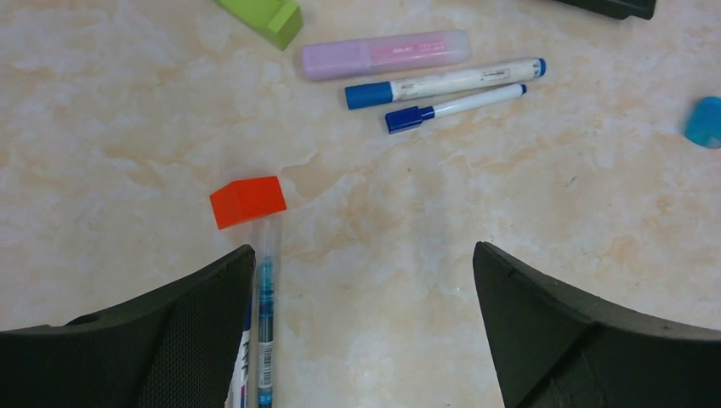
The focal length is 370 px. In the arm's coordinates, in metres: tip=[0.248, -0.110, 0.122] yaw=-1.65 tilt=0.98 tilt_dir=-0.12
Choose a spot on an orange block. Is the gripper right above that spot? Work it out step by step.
Orange block: pixel (248, 199)
Spot straight below the gripper: (356, 248)
Gap right in the picture ~ -0.070 m
Gap up in the picture ~ 0.031 m
Picture right, in the arm's axes = (cos(yaw), sin(yaw)) = (cos(-1.65), sin(-1.65)) = (-0.079, -0.997)
Picture up, in the arm's axes = (-sin(yaw), cos(yaw)) = (0.997, -0.079)
Move = gap right * picture right + gap up * picture up = -0.070 * (-0.079, -0.997) + 0.031 * (0.997, -0.079) = (0.036, 0.067) m
Target = tip + move = (0.248, -0.110) + (0.036, 0.067) = (0.284, -0.043) m
Distance to move = sqrt(0.036**2 + 0.067**2) = 0.076 m
Lined up (within 0.02 m)? 0.076 >= 0.02, so no
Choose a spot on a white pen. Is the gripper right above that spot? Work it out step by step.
White pen: pixel (364, 95)
Spot straight below the gripper: (356, 248)
Gap right in the picture ~ 0.004 m
Gap up in the picture ~ 0.103 m
Picture right, in the arm's axes = (cos(yaw), sin(yaw)) = (cos(-1.65), sin(-1.65)) = (-0.079, -0.997)
Picture up, in the arm's axes = (-sin(yaw), cos(yaw)) = (0.997, -0.079)
Move = gap right * picture right + gap up * picture up = 0.004 * (-0.079, -0.997) + 0.103 * (0.997, -0.079) = (0.102, -0.012) m
Target = tip + move = (0.248, -0.110) + (0.102, -0.012) = (0.350, -0.122) m
Distance to move = sqrt(0.102**2 + (-0.012)**2) = 0.103 m
Lined up (within 0.02 m)? 0.103 >= 0.02, so no
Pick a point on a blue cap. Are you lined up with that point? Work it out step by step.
Blue cap: pixel (704, 123)
Spot straight below the gripper: (356, 248)
Gap right in the picture ~ 0.251 m
Gap up in the picture ~ 0.091 m
Picture right, in the arm's axes = (cos(yaw), sin(yaw)) = (cos(-1.65), sin(-1.65)) = (-0.079, -0.997)
Picture up, in the arm's axes = (-sin(yaw), cos(yaw)) = (0.997, -0.079)
Move = gap right * picture right + gap up * picture up = 0.251 * (-0.079, -0.997) + 0.091 * (0.997, -0.079) = (0.071, -0.257) m
Target = tip + move = (0.248, -0.110) + (0.071, -0.257) = (0.319, -0.367) m
Distance to move = sqrt(0.071**2 + (-0.257)**2) = 0.267 m
Lined up (within 0.02 m)? 0.267 >= 0.02, so no
